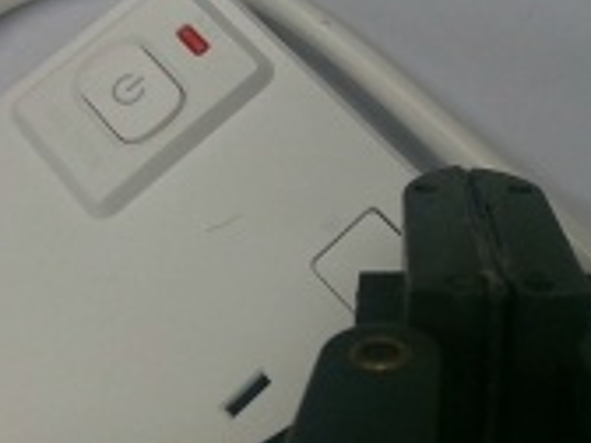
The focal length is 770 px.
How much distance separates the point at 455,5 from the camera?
0.516 ft

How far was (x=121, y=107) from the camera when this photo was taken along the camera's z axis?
5.27 inches

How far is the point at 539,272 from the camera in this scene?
0.077 meters

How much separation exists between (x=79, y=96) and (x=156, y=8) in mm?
21

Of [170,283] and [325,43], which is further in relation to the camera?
[325,43]

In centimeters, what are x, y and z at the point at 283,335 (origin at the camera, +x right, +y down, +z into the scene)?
(-0.1, 1.7, 11.9)

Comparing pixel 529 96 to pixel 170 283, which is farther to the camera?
pixel 529 96

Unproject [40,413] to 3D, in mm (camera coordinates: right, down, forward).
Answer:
(-38, 29, 124)

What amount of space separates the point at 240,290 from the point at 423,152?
0.160 ft

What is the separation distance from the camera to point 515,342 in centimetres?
7.4

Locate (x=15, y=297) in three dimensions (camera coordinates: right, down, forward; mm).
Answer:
(-44, 12, 130)

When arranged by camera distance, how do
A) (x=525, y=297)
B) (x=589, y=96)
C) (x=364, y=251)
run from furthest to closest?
(x=589, y=96)
(x=364, y=251)
(x=525, y=297)

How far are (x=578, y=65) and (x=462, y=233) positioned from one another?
81mm

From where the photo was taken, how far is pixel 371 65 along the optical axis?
0.148 metres

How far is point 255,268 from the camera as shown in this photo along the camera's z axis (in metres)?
0.123

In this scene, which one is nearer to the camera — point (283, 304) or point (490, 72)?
point (283, 304)

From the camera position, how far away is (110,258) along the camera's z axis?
128 mm

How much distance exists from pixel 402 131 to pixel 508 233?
0.069 metres

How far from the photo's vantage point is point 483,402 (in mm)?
79

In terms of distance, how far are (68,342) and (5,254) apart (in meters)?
0.019

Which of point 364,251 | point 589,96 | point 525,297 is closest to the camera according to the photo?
point 525,297

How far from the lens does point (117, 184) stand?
5.12 inches
